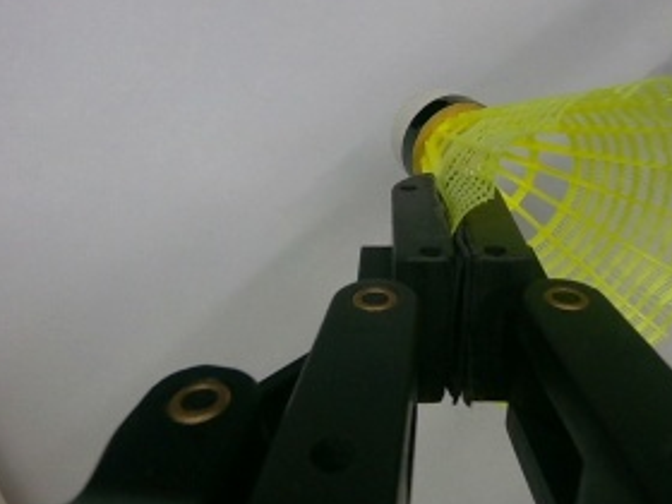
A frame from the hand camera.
<question>Who's farther from the camera here, pixel (426, 495) or pixel (356, 8)?</question>
<answer>pixel (356, 8)</answer>
<question>depth of pixel (241, 258)
In meters, please. Number only.</question>
<answer>0.197</answer>
<question>Is the distance from the camera to pixel (478, 219) greater than the distance to pixel (272, 116)? Write 1 for yes and 0 for no.</question>
<answer>0</answer>
<question>Pixel (543, 454) or the cork @ (423, 118), farther from camera?</question>
<answer>cork @ (423, 118)</answer>
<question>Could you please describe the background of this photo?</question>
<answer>The background is a plain, smooth, pale grey or whitish surface with soft shadows on it.</answer>
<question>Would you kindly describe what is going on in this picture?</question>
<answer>A black gripper with brass-coloured rings at its joints is closed on the mesh skirt of a yellow shuttlecock. The shuttlecock's rounded base points away from the camera, and the background is plain and pale grey.</answer>
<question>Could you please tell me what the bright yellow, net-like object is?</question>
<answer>It is a yellow badminton shuttlecock.</answer>
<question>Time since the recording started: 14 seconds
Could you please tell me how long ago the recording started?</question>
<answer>14 seconds ago.</answer>
